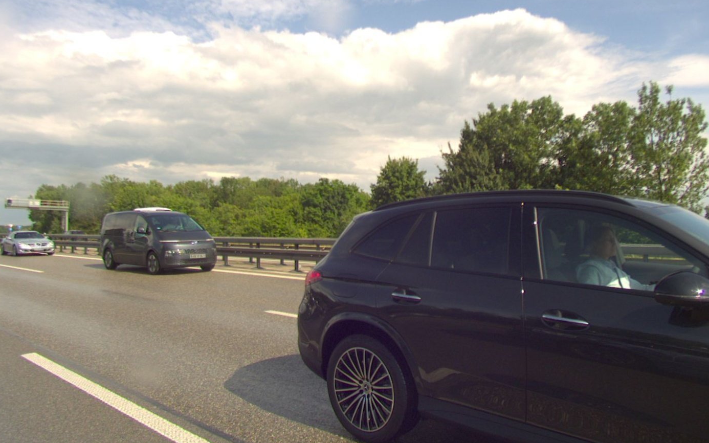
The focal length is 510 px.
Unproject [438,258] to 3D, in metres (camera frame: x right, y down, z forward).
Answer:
(0.65, 0.27, 3.91)

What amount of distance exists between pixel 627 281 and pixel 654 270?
4.81ft

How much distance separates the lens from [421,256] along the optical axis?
157 inches

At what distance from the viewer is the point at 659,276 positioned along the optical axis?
91.7 inches

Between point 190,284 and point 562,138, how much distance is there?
3498 centimetres

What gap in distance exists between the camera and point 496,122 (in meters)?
39.7

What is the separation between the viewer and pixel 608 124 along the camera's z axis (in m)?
34.0

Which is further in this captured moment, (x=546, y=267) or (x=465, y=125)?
(x=465, y=125)

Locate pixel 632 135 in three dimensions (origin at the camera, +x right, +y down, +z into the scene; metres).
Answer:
(18.04, -5.44, 32.68)

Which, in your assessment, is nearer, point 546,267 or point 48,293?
point 546,267

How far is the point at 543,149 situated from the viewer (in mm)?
36754

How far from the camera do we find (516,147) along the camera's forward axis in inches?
1589

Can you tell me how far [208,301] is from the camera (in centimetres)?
1006

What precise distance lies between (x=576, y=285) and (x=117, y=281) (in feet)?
42.7

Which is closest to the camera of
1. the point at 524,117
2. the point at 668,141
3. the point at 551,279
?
the point at 551,279

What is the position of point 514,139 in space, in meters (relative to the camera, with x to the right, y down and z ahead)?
(13.67, -6.79, 43.21)

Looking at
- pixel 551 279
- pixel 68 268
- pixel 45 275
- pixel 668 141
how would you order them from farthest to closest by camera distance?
1. pixel 668 141
2. pixel 68 268
3. pixel 45 275
4. pixel 551 279

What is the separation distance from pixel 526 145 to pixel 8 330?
36547 mm

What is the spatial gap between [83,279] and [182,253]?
2749 mm

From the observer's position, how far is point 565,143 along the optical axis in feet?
123

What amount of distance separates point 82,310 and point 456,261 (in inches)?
312

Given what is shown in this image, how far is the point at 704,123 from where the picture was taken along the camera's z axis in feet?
103

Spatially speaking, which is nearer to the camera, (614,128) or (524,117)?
(614,128)
